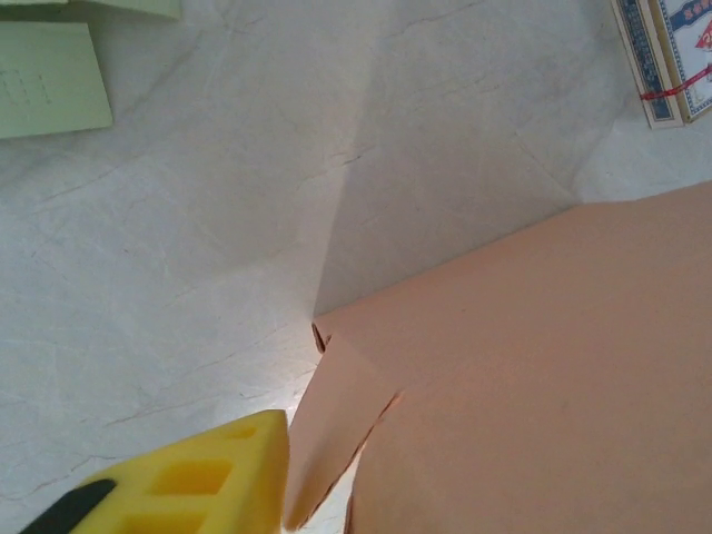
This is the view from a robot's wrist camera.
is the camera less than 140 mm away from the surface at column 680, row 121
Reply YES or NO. NO
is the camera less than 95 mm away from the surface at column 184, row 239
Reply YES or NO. NO
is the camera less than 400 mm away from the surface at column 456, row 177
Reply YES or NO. YES
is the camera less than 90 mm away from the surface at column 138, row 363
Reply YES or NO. NO
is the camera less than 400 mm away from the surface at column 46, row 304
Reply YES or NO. YES
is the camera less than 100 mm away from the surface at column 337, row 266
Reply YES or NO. NO
